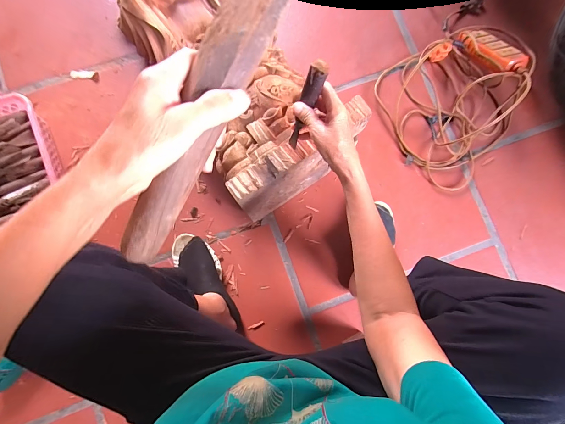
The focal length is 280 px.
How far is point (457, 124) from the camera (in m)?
0.613
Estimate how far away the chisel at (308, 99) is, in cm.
42.4
